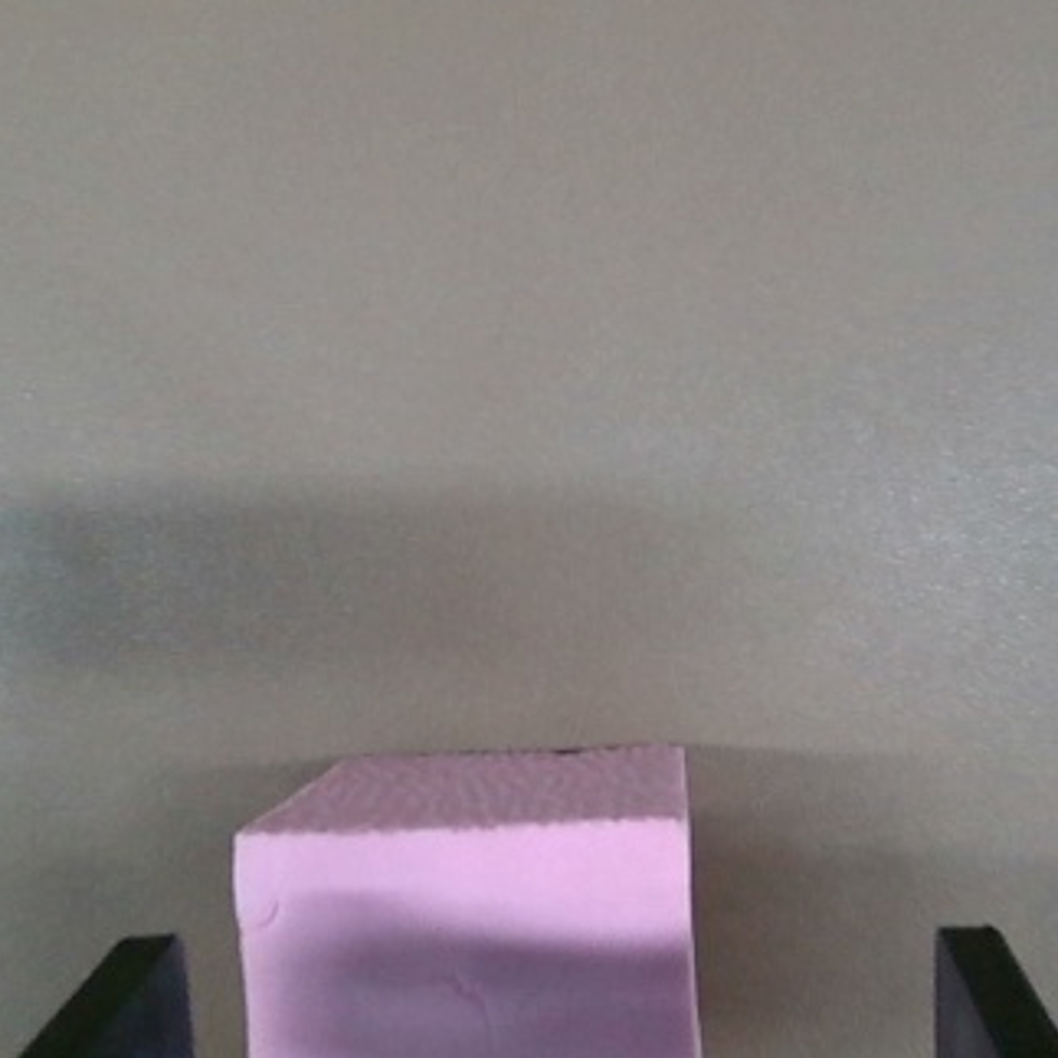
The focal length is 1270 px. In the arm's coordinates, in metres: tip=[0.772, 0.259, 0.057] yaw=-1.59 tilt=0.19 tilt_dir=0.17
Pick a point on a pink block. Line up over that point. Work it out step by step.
Pink block: at (473, 1010)
Spot straight below the gripper: (566, 948)
Error right in the picture ≈ -0.012 m
Error up in the picture ≈ -0.006 m
Picture right, in the arm's axes = (cos(yaw), sin(yaw)) = (cos(-1.59), sin(-1.59)) = (-0.019, -1.000)
Picture up, in the arm's axes = (-sin(yaw), cos(yaw)) = (1.000, -0.019)
Move = error right · picture right + error up · picture up = -0.012 · (-0.019, -1.000) + (-0.006) · (1.000, -0.019) = (-0.006, 0.012) m
Goal = tip + move = (0.772, 0.259) + (-0.006, 0.012) = (0.766, 0.271) m
Distance to move = √((-0.006)² + 0.012²) = 0.013 m
Lined up to begin with (within 0.02 m)? 0.013 < 0.02, so yes
